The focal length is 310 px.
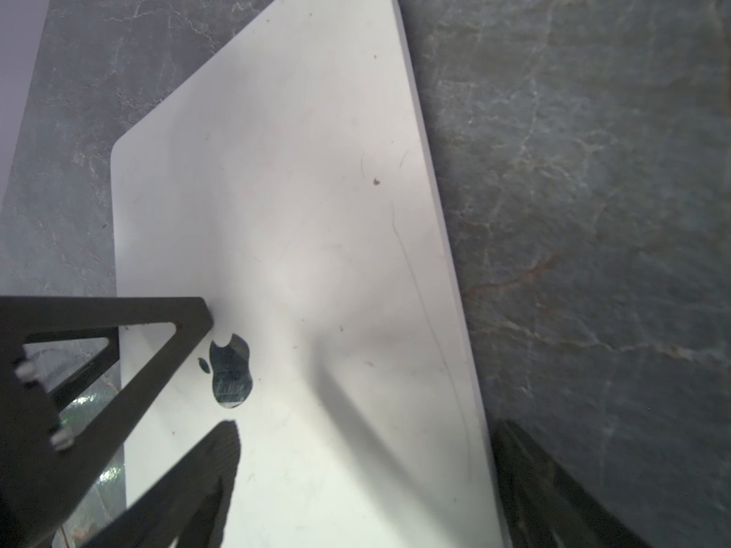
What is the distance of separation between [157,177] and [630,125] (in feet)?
0.73

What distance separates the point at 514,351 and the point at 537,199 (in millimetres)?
44

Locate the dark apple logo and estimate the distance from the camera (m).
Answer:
(231, 370), 0.147 m

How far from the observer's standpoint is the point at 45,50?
315 mm

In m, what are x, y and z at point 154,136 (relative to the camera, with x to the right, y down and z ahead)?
(-0.133, -0.081, 0.189)

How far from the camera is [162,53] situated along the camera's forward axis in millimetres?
201

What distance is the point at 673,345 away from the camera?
0.08 m

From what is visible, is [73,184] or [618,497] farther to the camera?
[73,184]

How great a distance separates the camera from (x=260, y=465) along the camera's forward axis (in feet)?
0.46

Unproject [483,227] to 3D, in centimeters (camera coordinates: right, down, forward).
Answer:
(3.9, -1.5, 10.2)

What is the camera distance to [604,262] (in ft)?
0.29

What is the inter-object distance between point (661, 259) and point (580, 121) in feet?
0.14

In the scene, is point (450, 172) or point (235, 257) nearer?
point (450, 172)

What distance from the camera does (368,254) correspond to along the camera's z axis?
113 millimetres

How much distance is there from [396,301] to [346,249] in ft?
0.09

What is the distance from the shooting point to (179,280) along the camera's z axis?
167mm

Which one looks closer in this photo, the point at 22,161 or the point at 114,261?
the point at 114,261

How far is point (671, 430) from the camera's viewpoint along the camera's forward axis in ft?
0.26
